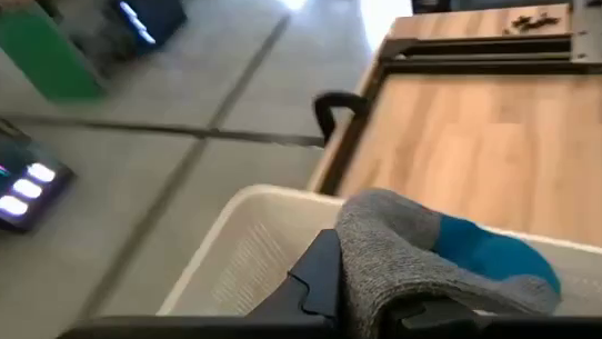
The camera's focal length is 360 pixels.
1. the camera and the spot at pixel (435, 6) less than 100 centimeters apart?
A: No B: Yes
A
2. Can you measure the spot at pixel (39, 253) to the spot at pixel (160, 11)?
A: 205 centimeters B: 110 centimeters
A
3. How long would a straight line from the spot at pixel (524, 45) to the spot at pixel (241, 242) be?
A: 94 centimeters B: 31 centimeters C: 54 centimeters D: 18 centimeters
C
